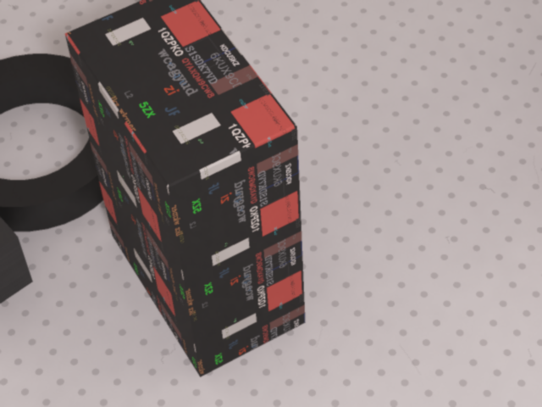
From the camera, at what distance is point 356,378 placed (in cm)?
73.0

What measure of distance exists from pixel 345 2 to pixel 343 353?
0.833 ft

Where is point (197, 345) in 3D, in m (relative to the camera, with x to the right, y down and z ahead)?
(-0.037, 0.072, 0.708)

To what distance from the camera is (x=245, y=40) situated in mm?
873

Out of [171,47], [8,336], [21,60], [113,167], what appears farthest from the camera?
[21,60]

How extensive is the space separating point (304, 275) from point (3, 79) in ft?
0.716

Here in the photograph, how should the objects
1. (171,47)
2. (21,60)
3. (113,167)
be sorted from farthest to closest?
1. (21,60)
2. (113,167)
3. (171,47)

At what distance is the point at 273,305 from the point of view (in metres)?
0.719

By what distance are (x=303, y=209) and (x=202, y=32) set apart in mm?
175

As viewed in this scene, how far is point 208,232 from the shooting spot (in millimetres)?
639

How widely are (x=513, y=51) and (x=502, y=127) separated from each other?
0.061 m

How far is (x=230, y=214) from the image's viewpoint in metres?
0.638

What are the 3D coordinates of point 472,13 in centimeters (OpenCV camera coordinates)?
(12.6, -11.9, 87.8)

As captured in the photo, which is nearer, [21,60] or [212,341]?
[212,341]

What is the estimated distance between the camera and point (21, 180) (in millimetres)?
785

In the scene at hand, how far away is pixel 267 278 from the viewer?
69.6 cm

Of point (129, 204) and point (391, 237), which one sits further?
point (391, 237)

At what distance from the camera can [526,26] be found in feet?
2.852

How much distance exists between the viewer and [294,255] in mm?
694

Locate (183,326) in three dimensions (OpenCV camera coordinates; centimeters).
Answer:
(-4.5, 6.3, 71.2)

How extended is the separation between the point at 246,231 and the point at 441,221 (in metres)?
0.169

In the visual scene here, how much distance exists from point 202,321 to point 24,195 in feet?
0.485

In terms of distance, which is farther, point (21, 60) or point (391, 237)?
point (21, 60)
